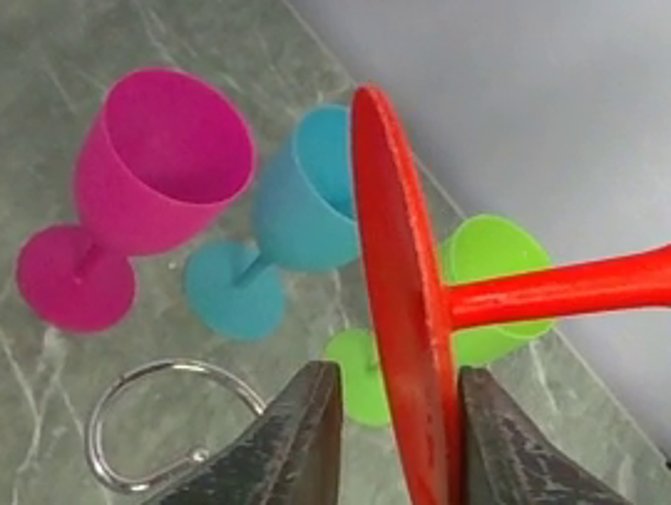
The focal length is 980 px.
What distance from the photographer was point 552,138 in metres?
0.808

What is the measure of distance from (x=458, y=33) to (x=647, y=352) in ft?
1.061

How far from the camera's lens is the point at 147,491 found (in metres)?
0.584

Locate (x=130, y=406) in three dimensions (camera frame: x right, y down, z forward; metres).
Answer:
(-0.124, 0.094, 0.603)

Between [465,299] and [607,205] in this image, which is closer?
[465,299]

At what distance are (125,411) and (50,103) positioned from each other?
0.223 meters

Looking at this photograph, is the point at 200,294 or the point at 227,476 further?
the point at 200,294

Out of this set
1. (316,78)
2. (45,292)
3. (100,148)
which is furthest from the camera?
(316,78)

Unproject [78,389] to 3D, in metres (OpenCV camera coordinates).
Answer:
(-0.152, 0.082, 0.591)

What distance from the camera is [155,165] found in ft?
1.852

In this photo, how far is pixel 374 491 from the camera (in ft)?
2.178

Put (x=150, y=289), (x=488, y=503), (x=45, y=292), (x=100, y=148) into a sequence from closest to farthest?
(x=488, y=503)
(x=100, y=148)
(x=45, y=292)
(x=150, y=289)

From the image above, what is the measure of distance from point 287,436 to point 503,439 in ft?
0.080

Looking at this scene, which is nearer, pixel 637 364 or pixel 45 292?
pixel 45 292

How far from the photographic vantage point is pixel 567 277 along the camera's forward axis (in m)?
0.154

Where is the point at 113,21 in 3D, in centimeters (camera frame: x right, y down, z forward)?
(-16.6, -17.3, 74.2)

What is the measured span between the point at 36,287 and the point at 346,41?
1.327 ft

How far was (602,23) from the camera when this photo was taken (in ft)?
2.423

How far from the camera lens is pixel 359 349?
2.310 ft

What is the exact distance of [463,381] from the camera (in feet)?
0.448

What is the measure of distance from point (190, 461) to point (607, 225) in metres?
0.411

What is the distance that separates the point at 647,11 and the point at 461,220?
238mm

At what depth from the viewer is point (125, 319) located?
62.9 cm
